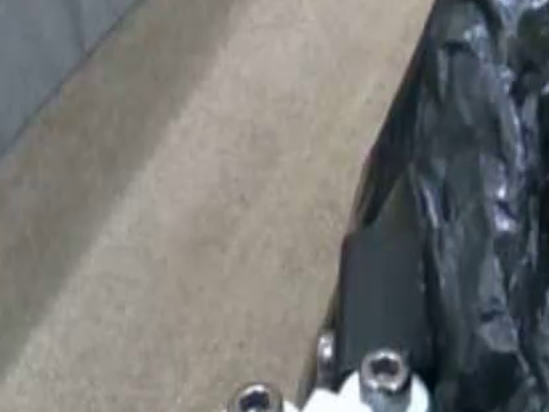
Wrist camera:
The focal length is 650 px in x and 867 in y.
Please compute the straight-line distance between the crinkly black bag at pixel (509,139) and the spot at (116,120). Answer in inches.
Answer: 20.8 in
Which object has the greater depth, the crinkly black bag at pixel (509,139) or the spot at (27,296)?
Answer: The spot at (27,296)
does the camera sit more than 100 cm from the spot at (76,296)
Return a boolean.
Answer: False
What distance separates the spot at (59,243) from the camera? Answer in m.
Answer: 0.548 m
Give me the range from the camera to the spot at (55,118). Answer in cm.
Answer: 60.2 cm
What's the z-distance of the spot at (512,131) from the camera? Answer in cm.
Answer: 10.3 cm
